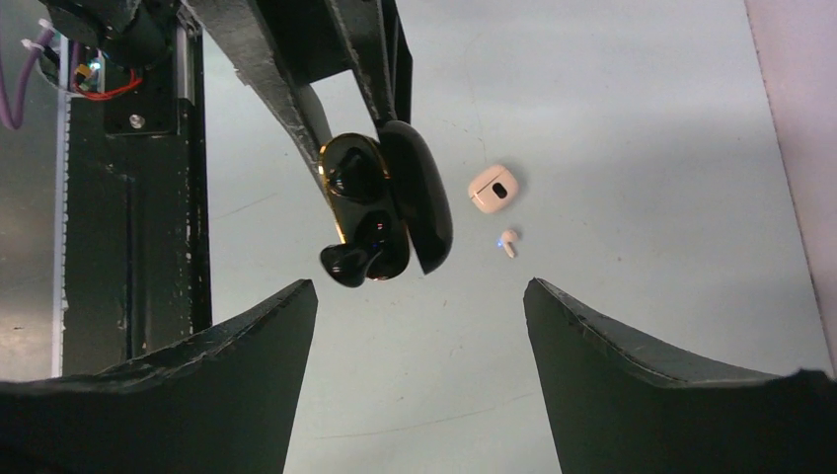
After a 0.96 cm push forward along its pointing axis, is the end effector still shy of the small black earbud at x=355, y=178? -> Yes.
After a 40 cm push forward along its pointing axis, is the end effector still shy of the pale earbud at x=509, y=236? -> No.
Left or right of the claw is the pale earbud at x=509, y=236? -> Right.
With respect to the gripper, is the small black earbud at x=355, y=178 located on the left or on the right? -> Left.
